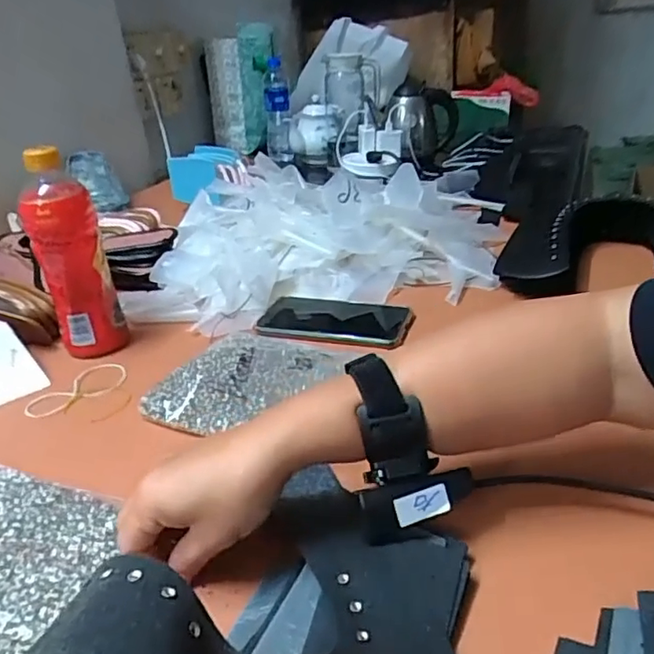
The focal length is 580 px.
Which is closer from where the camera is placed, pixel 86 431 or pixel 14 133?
pixel 86 431

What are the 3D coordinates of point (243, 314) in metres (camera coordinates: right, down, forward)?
(-0.092, -0.014, 0.645)

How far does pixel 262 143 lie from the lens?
137.7cm

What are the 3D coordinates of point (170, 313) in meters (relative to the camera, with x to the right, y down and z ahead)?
(-0.179, -0.016, 0.670)

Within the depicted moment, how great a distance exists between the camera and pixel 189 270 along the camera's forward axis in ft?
2.29

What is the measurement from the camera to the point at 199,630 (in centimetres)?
23.4

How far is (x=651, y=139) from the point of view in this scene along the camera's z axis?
240.8cm

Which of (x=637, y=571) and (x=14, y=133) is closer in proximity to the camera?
(x=637, y=571)

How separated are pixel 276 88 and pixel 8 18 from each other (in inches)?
19.61

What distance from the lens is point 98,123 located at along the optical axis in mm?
1185

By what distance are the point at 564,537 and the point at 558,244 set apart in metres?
0.34

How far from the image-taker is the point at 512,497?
384mm

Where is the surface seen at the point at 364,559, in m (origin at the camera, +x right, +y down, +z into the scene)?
(0.021, 0.132, 0.332)

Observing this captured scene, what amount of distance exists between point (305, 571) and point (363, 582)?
0.04 meters

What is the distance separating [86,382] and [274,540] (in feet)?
0.97

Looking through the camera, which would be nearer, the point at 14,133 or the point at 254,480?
the point at 254,480

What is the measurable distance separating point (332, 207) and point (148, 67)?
610mm

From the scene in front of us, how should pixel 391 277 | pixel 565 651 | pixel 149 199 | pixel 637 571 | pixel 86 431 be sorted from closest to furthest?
pixel 565 651 < pixel 637 571 < pixel 86 431 < pixel 391 277 < pixel 149 199

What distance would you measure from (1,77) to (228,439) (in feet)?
3.68

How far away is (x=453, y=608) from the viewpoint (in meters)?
0.31

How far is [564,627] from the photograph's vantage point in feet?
0.99

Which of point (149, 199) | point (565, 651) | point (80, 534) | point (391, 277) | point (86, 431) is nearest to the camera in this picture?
point (565, 651)

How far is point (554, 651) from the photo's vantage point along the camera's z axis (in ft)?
0.97
